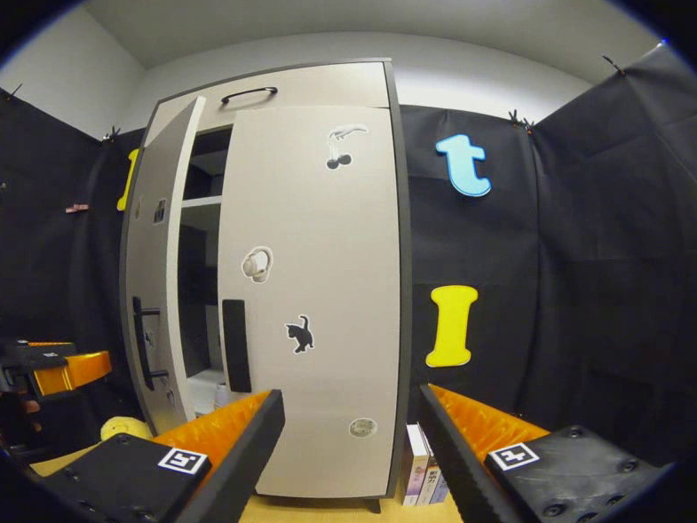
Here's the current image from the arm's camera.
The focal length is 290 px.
The difference in camera distance, the point at [512, 354] minus the point at [284, 82], is 0.449 m.
The difference in camera distance, the point at [419, 443] minus the point at [320, 352], is 0.087 m.
The depth of the point at [324, 107] is 0.425 m.
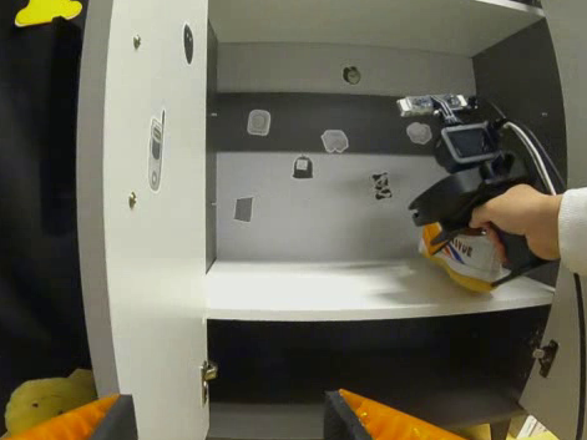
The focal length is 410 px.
The difference in camera distance, the point at [444, 335] minus the shoe at [461, 256], is 0.246 m.
The difference in camera distance, the point at [494, 327] minus the shelf at [330, 288], is 0.085 m.
The depth of the point at [246, 33] is 0.601 m.
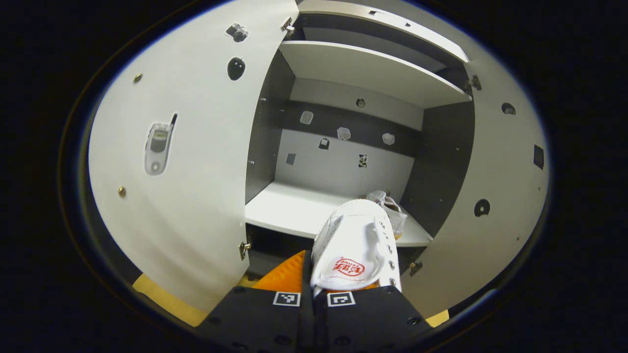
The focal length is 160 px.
The difference in camera distance, the point at [414, 104] minus the point at [272, 286], is 0.356 m.
The depth of the point at [269, 148] is 0.427 m.
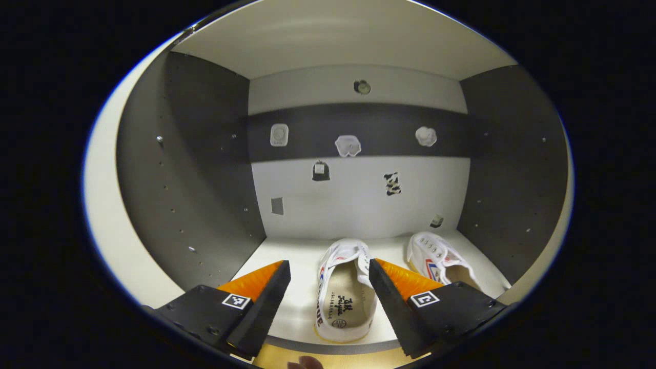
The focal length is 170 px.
The depth of the shoe cabinet at [287, 246] is 0.337 m.
